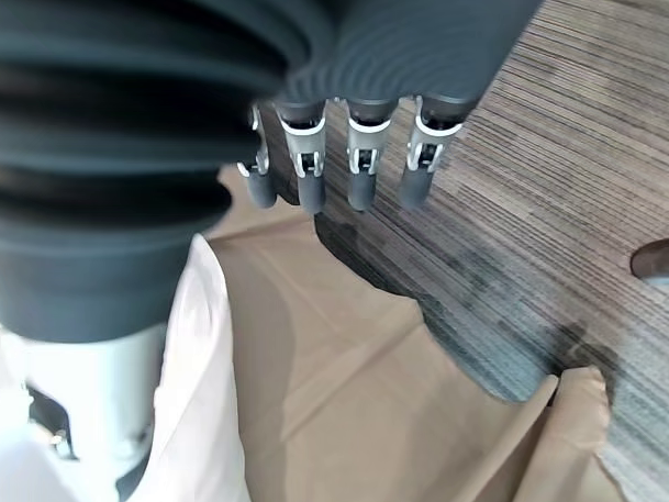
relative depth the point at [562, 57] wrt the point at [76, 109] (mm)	494
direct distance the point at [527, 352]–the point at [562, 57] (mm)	477
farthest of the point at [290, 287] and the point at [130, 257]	point at [290, 287]
